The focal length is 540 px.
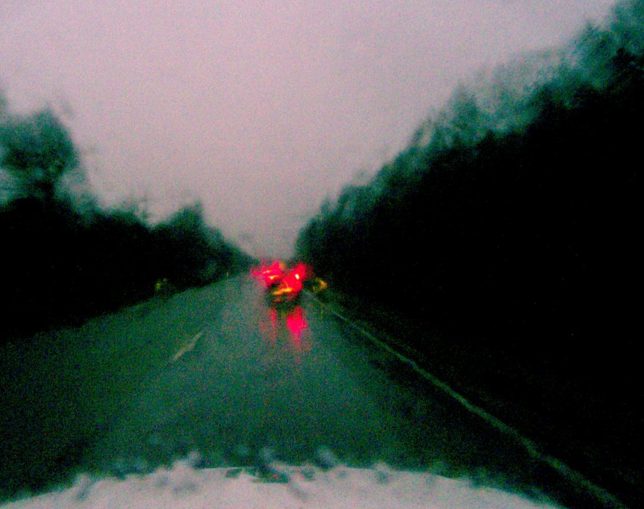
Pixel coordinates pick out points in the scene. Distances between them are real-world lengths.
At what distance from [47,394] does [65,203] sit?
27.2 meters

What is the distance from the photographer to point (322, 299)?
31.3 meters

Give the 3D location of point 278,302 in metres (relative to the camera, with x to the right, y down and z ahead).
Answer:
(-2.00, 2.10, 23.77)

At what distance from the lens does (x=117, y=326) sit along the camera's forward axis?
13988 millimetres

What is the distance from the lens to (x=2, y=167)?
75.3 ft

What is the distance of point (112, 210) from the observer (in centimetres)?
3936

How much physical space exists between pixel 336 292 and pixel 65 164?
61.0 feet

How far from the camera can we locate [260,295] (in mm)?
23578

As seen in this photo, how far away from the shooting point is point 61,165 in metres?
32.1

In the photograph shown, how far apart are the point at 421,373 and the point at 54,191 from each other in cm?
3081

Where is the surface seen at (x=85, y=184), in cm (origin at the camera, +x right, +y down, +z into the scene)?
(-1701, -497, 3722)

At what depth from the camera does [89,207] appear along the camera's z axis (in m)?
31.2

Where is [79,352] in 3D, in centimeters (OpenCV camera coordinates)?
(-449, 180, 953)

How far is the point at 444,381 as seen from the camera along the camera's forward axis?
7.67 meters

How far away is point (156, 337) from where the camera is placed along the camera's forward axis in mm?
12045

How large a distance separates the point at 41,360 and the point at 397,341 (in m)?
6.86
